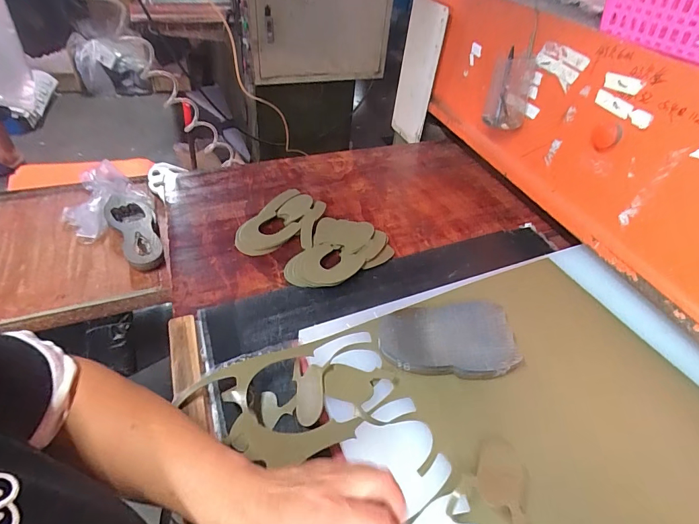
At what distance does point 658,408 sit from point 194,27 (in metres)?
2.404

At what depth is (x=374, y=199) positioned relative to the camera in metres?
0.823

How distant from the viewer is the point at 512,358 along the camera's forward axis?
1.607 ft

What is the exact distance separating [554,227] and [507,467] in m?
0.509

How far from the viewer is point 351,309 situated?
577 millimetres

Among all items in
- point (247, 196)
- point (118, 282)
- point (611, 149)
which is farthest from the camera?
point (118, 282)

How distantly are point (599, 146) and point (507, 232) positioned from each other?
0.215 meters

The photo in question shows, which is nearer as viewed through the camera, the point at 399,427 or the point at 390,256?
the point at 399,427

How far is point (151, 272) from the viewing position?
0.916 m

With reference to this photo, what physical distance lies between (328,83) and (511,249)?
4.707 ft

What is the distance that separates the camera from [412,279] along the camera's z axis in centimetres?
65.0

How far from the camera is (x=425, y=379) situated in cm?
48.5

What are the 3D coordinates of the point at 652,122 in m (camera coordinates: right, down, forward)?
(0.412, -0.190, 0.542)

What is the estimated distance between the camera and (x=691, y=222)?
51.6 centimetres

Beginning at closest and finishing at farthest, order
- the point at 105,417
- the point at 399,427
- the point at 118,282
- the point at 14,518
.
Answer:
the point at 14,518 < the point at 105,417 < the point at 399,427 < the point at 118,282

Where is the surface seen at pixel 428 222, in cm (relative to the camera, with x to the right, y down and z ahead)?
(15.5, -7.9, 78.5)

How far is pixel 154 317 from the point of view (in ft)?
4.246

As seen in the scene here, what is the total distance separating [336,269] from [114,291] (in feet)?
1.838

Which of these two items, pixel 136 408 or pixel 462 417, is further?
pixel 462 417

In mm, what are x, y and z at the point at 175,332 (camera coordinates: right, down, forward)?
(-237, 96, 543)

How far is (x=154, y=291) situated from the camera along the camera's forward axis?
87.8 centimetres

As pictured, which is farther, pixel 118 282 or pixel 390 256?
pixel 118 282

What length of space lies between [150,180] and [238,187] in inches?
17.54
